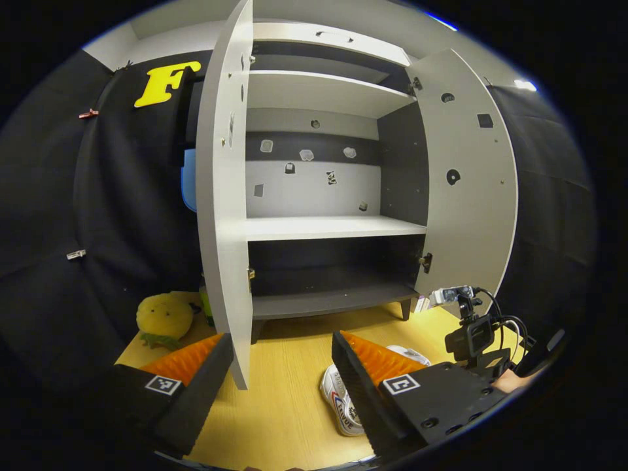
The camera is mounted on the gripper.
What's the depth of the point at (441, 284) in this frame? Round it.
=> ~18 inches
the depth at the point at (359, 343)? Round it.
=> ~5 inches
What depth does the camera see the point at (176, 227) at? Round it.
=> ~26 inches
